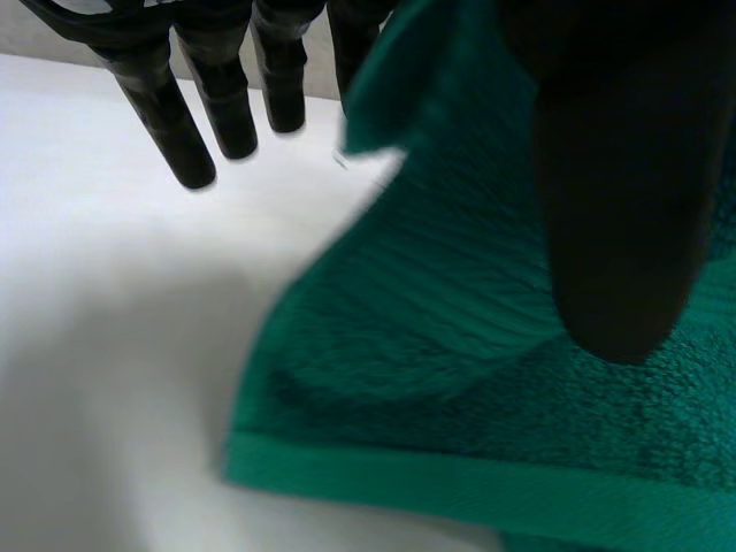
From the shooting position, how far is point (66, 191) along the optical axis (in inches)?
10.19

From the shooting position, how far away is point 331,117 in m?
0.569
